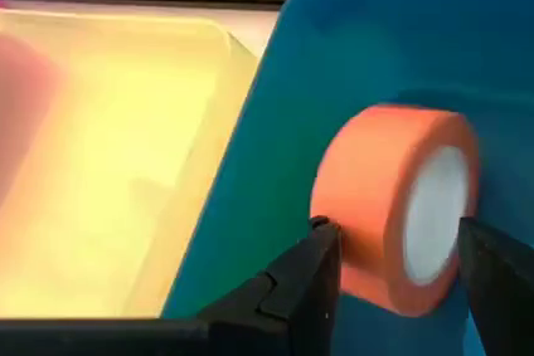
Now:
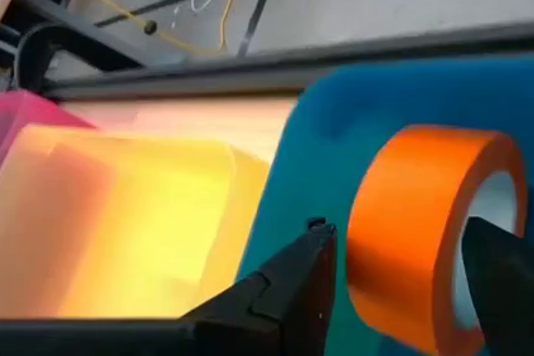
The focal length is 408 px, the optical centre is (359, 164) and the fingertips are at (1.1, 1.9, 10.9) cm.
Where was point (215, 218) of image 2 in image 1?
[198, 113]
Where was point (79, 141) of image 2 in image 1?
[29, 30]
